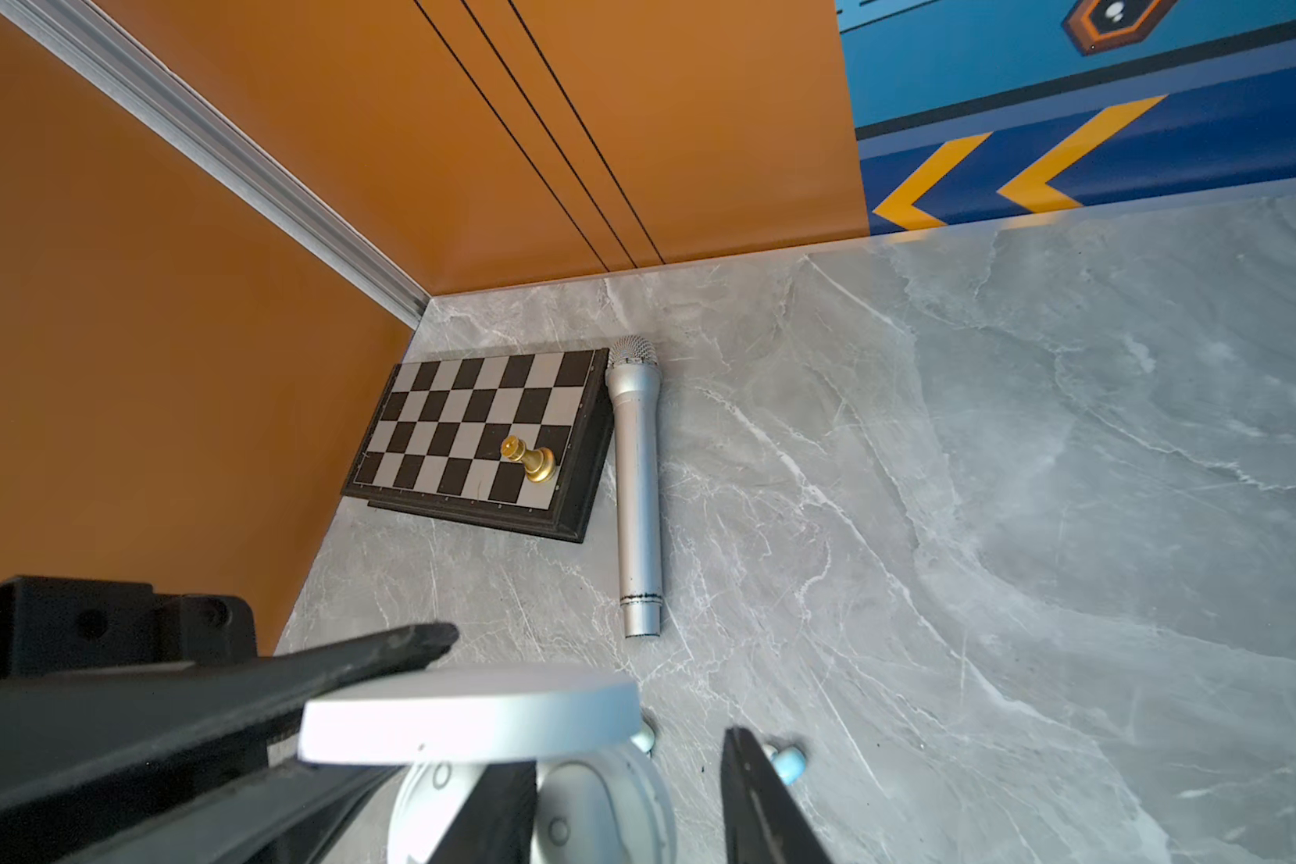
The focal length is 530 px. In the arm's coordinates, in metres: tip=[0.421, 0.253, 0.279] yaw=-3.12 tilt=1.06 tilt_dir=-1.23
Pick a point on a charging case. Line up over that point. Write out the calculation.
Charging case: pixel (601, 829)
Where the gripper would land: (622, 753)
Offset right in the image ≈ -0.002 m
Offset up in the image ≈ -0.010 m
Image right, in the arm's axes = (cos(yaw), sin(yaw)) = (cos(-3.12), sin(-3.12)) = (-1.000, -0.022)
Image up, in the arm's axes = (-sin(yaw), cos(yaw)) = (0.022, -1.000)
Move = offset right × image right + offset up × image up = -0.002 × (-1.000, -0.022) + (-0.010) × (0.022, -1.000) = (0.002, 0.010) m
Goal = tip + move = (0.421, 0.253) + (0.002, 0.010) = (0.423, 0.263) m
Length of the move = √(0.002² + 0.010²) = 0.010 m
Already lined up (within 0.02 m)? 0.010 < 0.02, so yes
